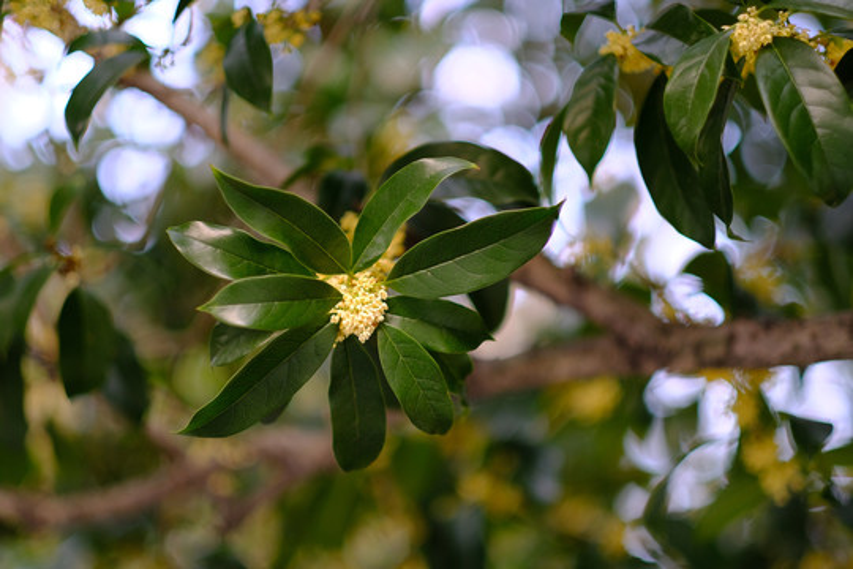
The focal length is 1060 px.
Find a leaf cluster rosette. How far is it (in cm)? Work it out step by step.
Location: (349, 305)
Edge pixels: (214, 340), (545, 242)
Apparent size = √((545 − 214)² + (340 − 242)²) = 345 px
True size ≈ 17.7 cm
Distance from the camera = focal length × true size ÷ apparent size = 1060 × 17.7 ÷ 345 = 54.4 cm
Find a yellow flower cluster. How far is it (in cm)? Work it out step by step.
Location: (759, 35)
Edge pixels: (732, 45), (795, 26)
Apparent size = √((795 − 732)² + (45 − 26)²) = 66 px
True size ≈ 3.4 cm
Distance from the camera = focal length × true size ÷ apparent size = 1060 × 3.4 ÷ 66 = 54.6 cm
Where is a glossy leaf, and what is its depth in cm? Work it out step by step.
Location: (473, 253)
Edge pixels: (387, 285), (558, 214)
Apparent size = √((558 − 387)² + (285 − 214)²) = 185 px
True size ≈ 9.2 cm
Distance from the camera = focal length × true size ÷ apparent size = 1060 × 9.2 ÷ 185 = 52.7 cm
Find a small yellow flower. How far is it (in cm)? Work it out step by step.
Location: (626, 51)
Edge pixels: (607, 32), (650, 68)
Apparent size = √((650 − 607)² + (68 − 32)²) = 56 px
True size ≈ 3.3 cm
Distance from the camera = focal length × true size ÷ apparent size = 1060 × 3.3 ÷ 56 = 62.5 cm
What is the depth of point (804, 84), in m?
0.526
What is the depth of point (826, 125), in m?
0.520
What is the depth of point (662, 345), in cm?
78.2
